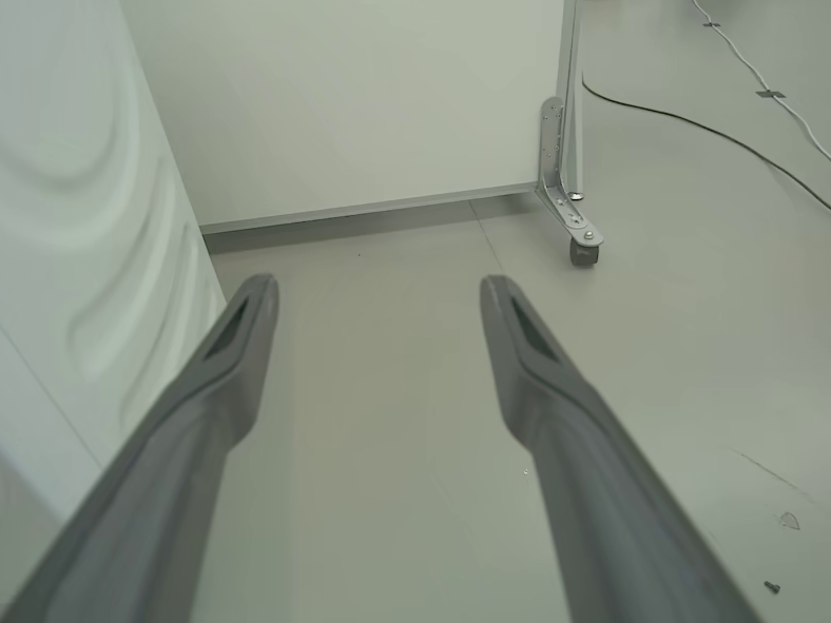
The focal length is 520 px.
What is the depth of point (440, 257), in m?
0.947
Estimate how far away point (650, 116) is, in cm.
135.2
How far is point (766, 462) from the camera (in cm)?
56.4
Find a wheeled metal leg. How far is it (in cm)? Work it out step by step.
Pixel: (585, 236)
Edge pixels: (541, 117), (584, 266)
Span in the image = sqrt((584 - 541)^2 + (266 - 117)^2) = 155 px
Real span: about 26.7 cm
Depth = focal length * real span / span in the image = 520 * 26.7 / 155 = 89.6 cm
